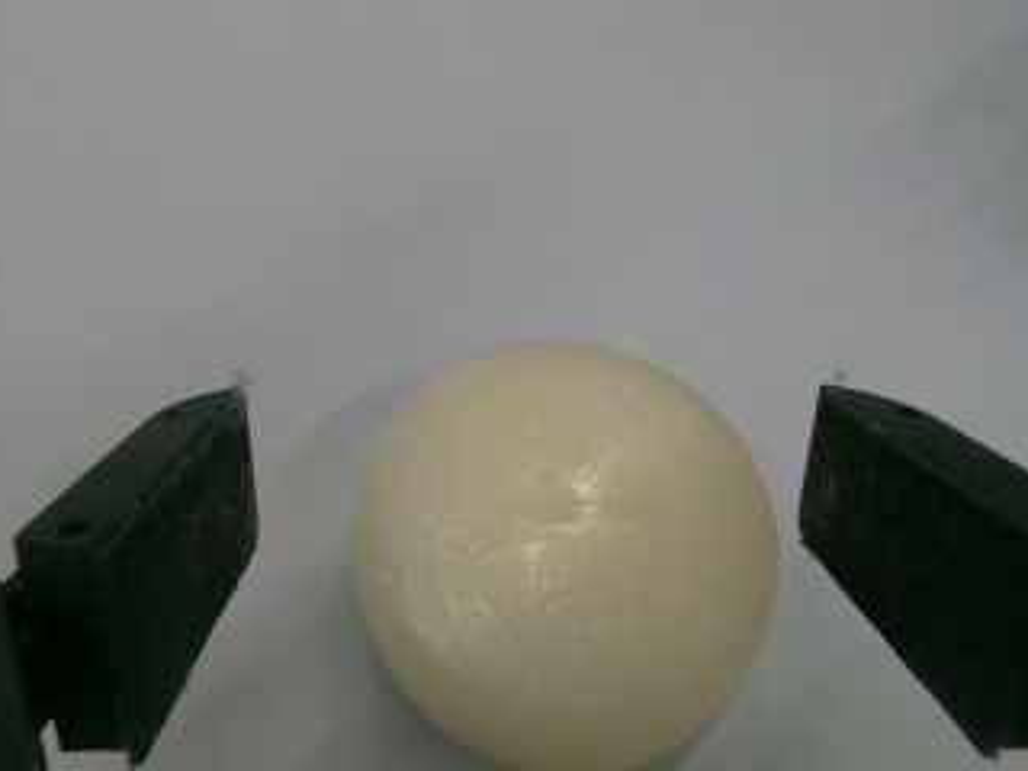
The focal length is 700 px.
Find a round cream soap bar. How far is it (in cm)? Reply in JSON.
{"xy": [567, 538], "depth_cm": 10.1}
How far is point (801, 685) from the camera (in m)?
0.123
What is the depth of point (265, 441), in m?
0.146
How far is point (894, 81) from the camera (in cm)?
21.3
